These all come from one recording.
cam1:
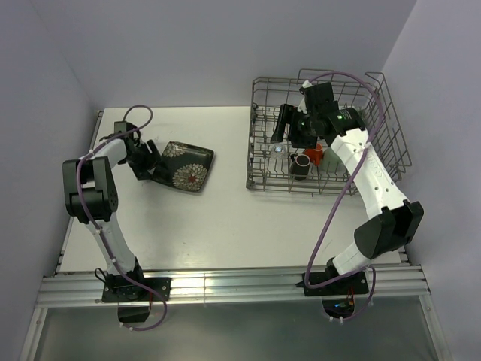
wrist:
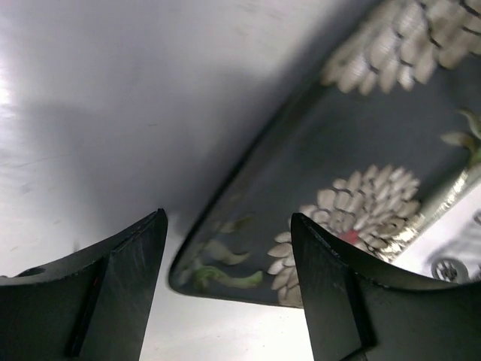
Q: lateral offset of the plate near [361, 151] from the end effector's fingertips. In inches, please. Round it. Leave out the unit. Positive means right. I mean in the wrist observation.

3

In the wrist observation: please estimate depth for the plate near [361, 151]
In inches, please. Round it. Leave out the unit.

7

